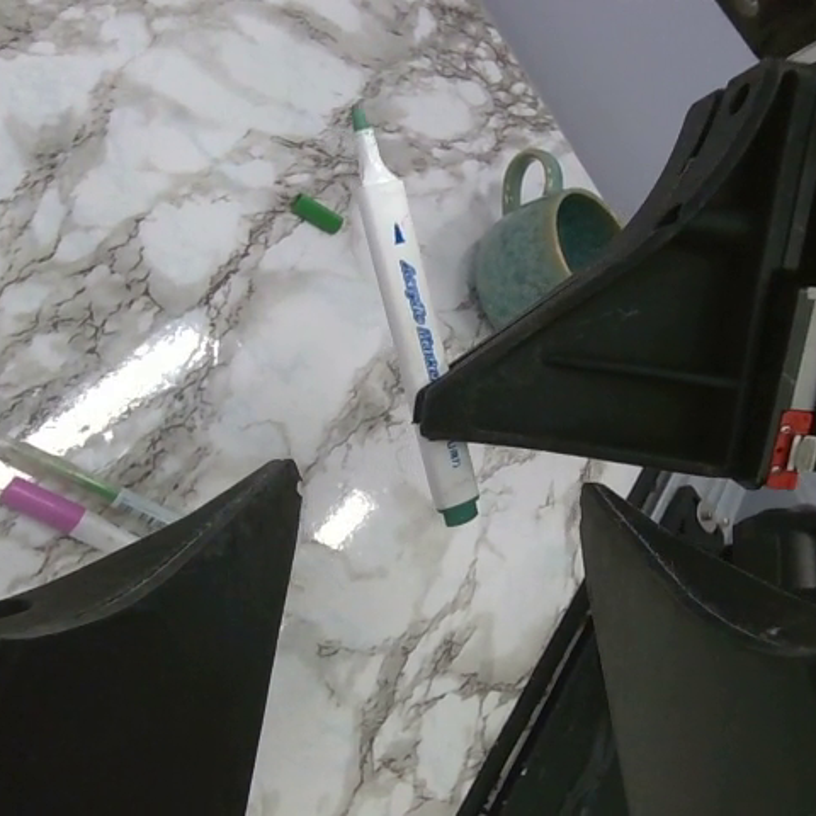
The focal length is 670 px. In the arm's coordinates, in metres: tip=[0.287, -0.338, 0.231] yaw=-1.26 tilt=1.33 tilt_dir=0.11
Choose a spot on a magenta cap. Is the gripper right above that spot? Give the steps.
Magenta cap: at (24, 497)
Where the gripper would land: (158, 593)
Error right in the image ~ -0.062 m
Error up in the image ~ 0.033 m
Image right, in the arm's axes = (cos(yaw), sin(yaw)) = (cos(-1.26), sin(-1.26)) = (0.306, -0.952)
Image up, in the arm's axes = (-sin(yaw), cos(yaw)) = (0.952, 0.306)
Move = error right * image right + error up * image up = -0.062 * (0.306, -0.952) + 0.033 * (0.952, 0.306) = (0.012, 0.069) m
Target = tip + move = (0.287, -0.338) + (0.012, 0.069) = (0.299, -0.269) m
Length of the move = sqrt(0.012**2 + 0.069**2) = 0.070 m
Lined up (within 0.02 m)? 0.070 >= 0.02, so no
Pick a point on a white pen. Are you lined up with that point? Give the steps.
White pen: at (383, 199)
Where the gripper would land: (158, 593)
Error right in the image ~ -0.020 m, after correcting for the viewing angle (in raw pixels, the point is right of the landing spot)
Error up in the image ~ 0.073 m
Image right, in the arm's axes = (cos(yaw), sin(yaw)) = (cos(-1.26), sin(-1.26)) = (0.306, -0.952)
Image up, in the arm's axes = (-sin(yaw), cos(yaw)) = (0.952, 0.306)
Move = error right * image right + error up * image up = -0.020 * (0.306, -0.952) + 0.073 * (0.952, 0.306) = (0.063, 0.041) m
Target = tip + move = (0.287, -0.338) + (0.063, 0.041) = (0.350, -0.297) m
Length of the move = sqrt(0.063**2 + 0.041**2) = 0.075 m
Lined up (within 0.02 m)? 0.075 >= 0.02, so no
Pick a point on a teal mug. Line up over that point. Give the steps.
Teal mug: at (546, 238)
Where the gripper would land: (158, 593)
Error right in the image ~ 0.174 m
Error up in the image ~ 0.225 m
Image right, in the arm's axes = (cos(yaw), sin(yaw)) = (cos(-1.26), sin(-1.26)) = (0.306, -0.952)
Image up, in the arm's axes = (-sin(yaw), cos(yaw)) = (0.952, 0.306)
Move = error right * image right + error up * image up = 0.174 * (0.306, -0.952) + 0.225 * (0.952, 0.306) = (0.267, -0.097) m
Target = tip + move = (0.287, -0.338) + (0.267, -0.097) = (0.554, -0.435) m
Length of the move = sqrt(0.267**2 + (-0.097)**2) = 0.284 m
Already lined up (within 0.02 m)? 0.284 >= 0.02, so no
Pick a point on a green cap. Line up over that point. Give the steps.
Green cap: at (308, 208)
Where the gripper would land: (158, 593)
Error right in the image ~ 0.044 m
Error up in the image ~ 0.228 m
Image right, in the arm's axes = (cos(yaw), sin(yaw)) = (cos(-1.26), sin(-1.26)) = (0.306, -0.952)
Image up, in the arm's axes = (-sin(yaw), cos(yaw)) = (0.952, 0.306)
Move = error right * image right + error up * image up = 0.044 * (0.306, -0.952) + 0.228 * (0.952, 0.306) = (0.231, 0.028) m
Target = tip + move = (0.287, -0.338) + (0.231, 0.028) = (0.518, -0.310) m
Length of the move = sqrt(0.231**2 + 0.028**2) = 0.233 m
Already lined up (within 0.02 m)? 0.233 >= 0.02, so no
